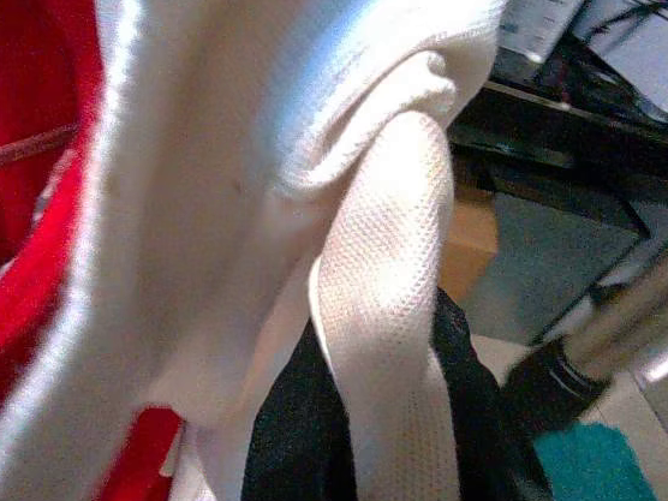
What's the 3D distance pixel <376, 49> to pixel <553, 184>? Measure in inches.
41.4 inches
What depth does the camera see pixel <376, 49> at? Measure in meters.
0.065 meters
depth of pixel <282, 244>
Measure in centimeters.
8.4 centimeters
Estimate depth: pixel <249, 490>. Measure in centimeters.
6.0 centimeters
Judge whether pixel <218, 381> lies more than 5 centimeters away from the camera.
Yep
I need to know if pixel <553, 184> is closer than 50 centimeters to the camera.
Nope
